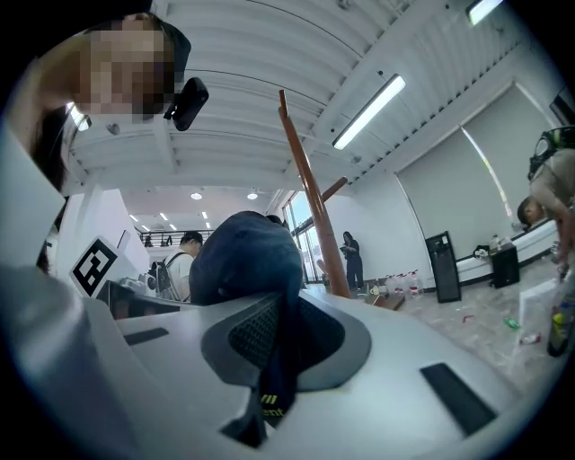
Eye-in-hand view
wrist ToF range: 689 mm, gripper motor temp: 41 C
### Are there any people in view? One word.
Yes

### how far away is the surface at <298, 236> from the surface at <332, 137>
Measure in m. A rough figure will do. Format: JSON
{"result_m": 5.3}

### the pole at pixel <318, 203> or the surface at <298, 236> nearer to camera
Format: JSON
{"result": "pole at pixel <318, 203>"}

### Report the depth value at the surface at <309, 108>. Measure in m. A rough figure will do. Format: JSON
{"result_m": 1.4}

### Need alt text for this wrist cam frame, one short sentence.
Fisheye view of a bright white room with several people and a brown wooden-looking pole rising behind a dark blue object in the gripper.

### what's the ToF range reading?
689 mm

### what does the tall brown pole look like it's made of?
Wood, by the look of it

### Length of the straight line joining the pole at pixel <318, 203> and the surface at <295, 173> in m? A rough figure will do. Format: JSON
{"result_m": 2.3}

